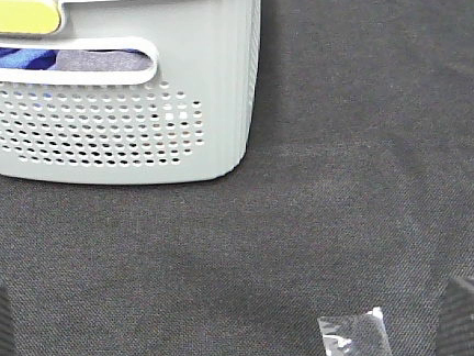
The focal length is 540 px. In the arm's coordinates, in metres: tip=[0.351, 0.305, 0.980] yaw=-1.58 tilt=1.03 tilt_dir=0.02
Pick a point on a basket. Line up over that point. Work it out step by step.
Basket: pixel (106, 101)
Going straight down, the gripper lands: below the picture
Offset right in the picture ≈ -0.084 m
Offset up in the picture ≈ 0.218 m
Picture right, in the arm's axes = (cos(yaw), sin(yaw)) = (cos(-1.58), sin(-1.58)) = (-0.009, -1.000)
Picture up, in the arm's axes = (-sin(yaw), cos(yaw)) = (1.000, -0.009)
Move = offset right · picture right + offset up · picture up = -0.084 · (-0.009, -1.000) + 0.218 · (1.000, -0.009) = (0.219, 0.082) m
Goal = tip + move = (0.351, 0.305) + (0.219, 0.082) = (0.570, 0.387) m
Length of the move = √(0.219² + 0.082²) = 0.234 m
Lined up to begin with (within 0.02 m)? 0.234 ≥ 0.02, so no
